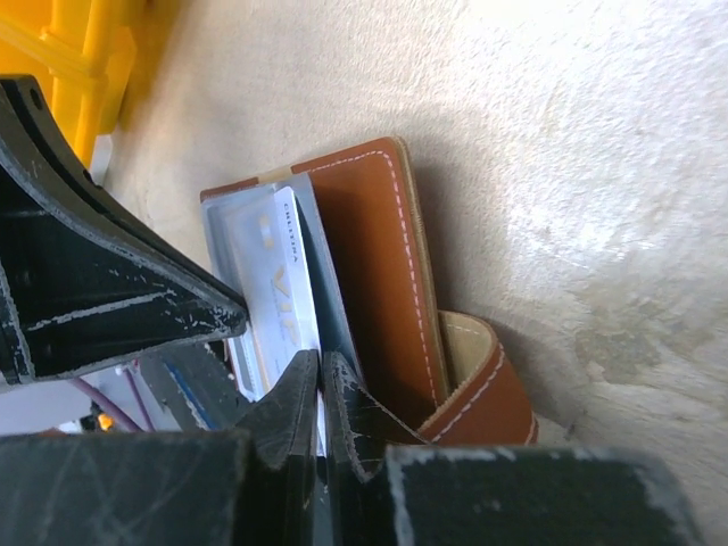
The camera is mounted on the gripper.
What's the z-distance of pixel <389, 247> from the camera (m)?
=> 0.123 metres
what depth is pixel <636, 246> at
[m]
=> 0.091 metres
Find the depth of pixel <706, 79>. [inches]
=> 3.1 inches
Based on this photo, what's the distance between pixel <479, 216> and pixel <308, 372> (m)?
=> 0.054 metres
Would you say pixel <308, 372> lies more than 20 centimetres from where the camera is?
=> nope
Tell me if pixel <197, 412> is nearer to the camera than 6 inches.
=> nope
